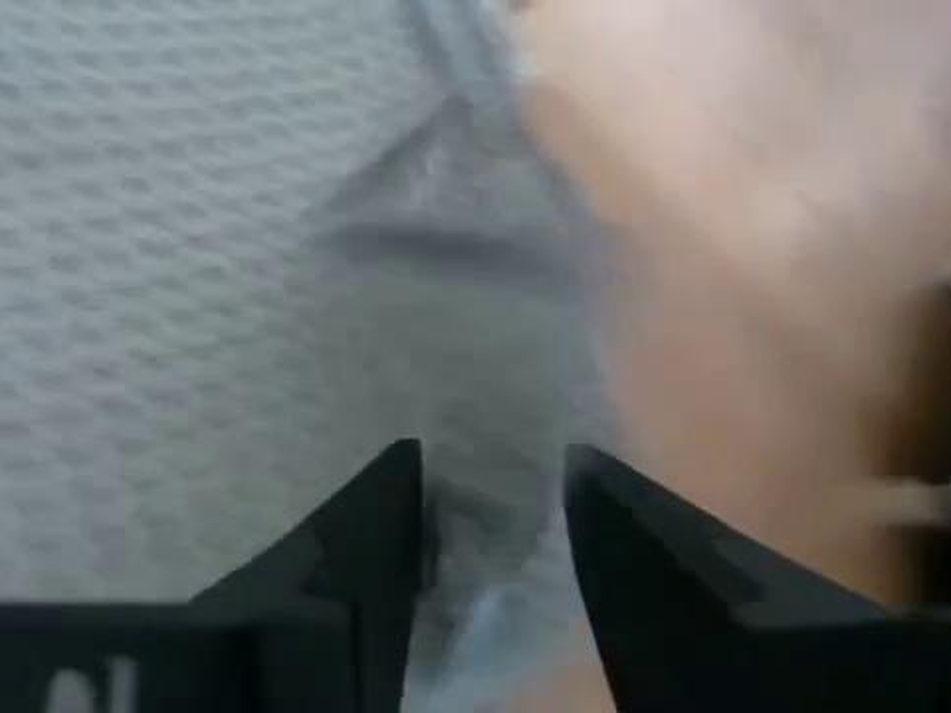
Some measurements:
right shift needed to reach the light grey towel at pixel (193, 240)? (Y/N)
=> N.
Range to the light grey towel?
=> Seen from the camera, the light grey towel lies at a depth of 126 millimetres.
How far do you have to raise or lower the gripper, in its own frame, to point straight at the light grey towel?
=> Seen from the wrist camera, the light grey towel sits off the gripper axis vertically, at 33 millimetres up.
